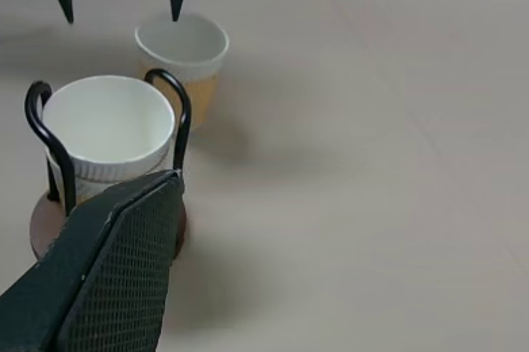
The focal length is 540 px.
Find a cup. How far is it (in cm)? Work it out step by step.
Pixel: (107, 126)
Endpoints: (47, 149), (190, 108)
Size in pixels = sqrt((190 - 47)^2 + (149 - 108)^2) = 149 px
Real size: about 8.2 cm
Distance from the camera = focal length * real size / size in pixels = 540 * 8.2 / 149 = 29.7 cm
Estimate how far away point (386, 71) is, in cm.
60.6
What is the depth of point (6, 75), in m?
0.45
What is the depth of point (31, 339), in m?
0.06
